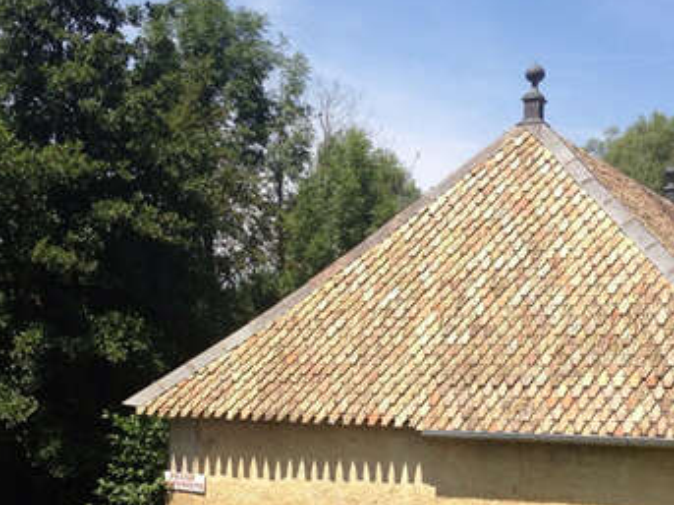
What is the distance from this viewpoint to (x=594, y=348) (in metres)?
13.6

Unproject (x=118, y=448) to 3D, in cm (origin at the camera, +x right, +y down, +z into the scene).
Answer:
(-487, 439, 2186)

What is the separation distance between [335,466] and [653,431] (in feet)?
15.7

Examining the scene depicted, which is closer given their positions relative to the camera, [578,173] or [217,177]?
[578,173]

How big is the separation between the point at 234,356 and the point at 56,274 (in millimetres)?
8477

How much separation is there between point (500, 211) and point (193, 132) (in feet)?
44.5

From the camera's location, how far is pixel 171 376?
16.2 metres

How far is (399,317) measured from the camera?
51.1ft

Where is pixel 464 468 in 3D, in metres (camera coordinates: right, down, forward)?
(1.80, 3.05, 13.70)

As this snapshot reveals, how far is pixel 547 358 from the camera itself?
542 inches

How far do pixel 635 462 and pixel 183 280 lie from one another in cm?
1535

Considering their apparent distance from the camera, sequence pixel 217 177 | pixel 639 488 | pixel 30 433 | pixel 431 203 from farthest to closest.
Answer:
pixel 217 177 > pixel 30 433 > pixel 431 203 > pixel 639 488

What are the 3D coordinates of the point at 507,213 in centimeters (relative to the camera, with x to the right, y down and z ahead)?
(288, -66, 1661)

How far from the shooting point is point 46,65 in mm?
23996

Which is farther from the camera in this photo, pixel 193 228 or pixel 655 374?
pixel 193 228

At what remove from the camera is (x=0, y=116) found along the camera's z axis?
23.6m

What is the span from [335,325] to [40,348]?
8.63 metres

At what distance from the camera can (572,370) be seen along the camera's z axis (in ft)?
44.0

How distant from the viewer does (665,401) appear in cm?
1241

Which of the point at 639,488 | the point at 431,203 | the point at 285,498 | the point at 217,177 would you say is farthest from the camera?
the point at 217,177

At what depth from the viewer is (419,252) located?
658 inches

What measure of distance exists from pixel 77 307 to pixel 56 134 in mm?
4478
